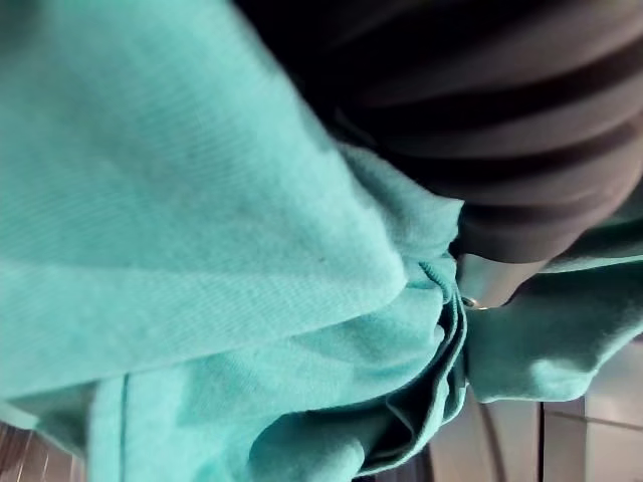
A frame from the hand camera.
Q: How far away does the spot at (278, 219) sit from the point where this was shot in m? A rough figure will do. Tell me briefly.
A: From where the picture was taken, the spot at (278, 219) is about 0.07 metres away.
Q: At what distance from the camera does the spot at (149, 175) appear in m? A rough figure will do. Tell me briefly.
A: Looking through the camera, the spot at (149, 175) is about 0.07 metres away.
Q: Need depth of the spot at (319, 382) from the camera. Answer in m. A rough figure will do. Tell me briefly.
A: In camera coordinates, the spot at (319, 382) has a depth of 0.08 metres.
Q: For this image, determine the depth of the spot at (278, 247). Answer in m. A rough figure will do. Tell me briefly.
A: The estimated depth of the spot at (278, 247) from the camera is 0.07 metres.
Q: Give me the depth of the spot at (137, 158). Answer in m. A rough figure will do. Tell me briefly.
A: The distance between the lens and the spot at (137, 158) is 0.07 metres.
